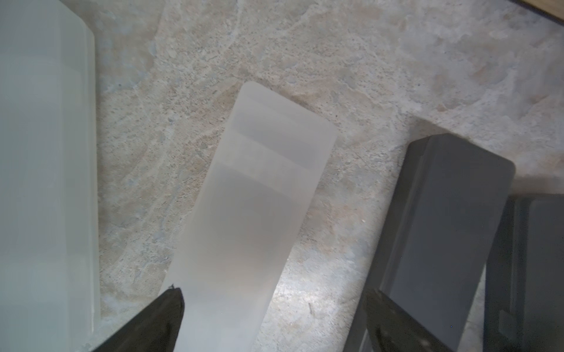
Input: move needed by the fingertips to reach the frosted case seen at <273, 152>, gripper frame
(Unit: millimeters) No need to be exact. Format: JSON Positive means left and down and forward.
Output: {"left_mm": 2, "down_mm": -48, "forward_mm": 53}
